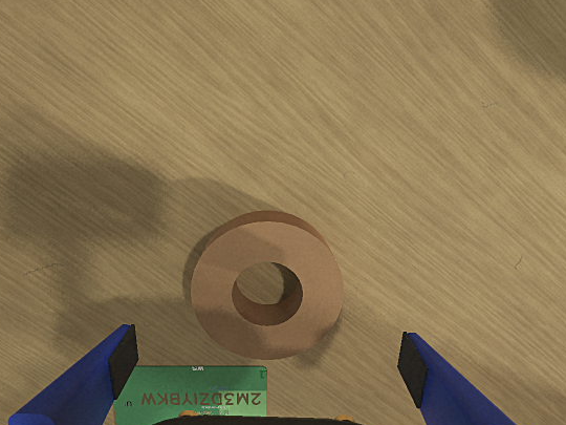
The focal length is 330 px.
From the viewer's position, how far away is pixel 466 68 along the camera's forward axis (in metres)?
0.146

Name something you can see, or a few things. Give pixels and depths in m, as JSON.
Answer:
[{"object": "card", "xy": [189, 391], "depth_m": 0.181}]

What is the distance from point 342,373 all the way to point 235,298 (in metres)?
0.078

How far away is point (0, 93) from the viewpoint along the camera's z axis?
138mm

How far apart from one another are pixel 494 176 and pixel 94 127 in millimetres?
185

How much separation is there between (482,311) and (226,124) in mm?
161

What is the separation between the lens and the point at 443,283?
0.172 m

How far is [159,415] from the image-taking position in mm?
184

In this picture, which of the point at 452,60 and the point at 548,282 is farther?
the point at 548,282

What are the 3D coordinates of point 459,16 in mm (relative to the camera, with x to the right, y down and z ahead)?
(73, -81, 140)

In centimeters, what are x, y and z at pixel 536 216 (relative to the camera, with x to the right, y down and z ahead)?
(12.2, 0.2, 16.5)

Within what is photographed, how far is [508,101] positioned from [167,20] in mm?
152

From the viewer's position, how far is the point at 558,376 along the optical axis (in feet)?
0.623

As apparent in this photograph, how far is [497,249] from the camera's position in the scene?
0.552 feet

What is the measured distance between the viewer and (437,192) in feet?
0.523

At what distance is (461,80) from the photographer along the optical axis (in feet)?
0.482
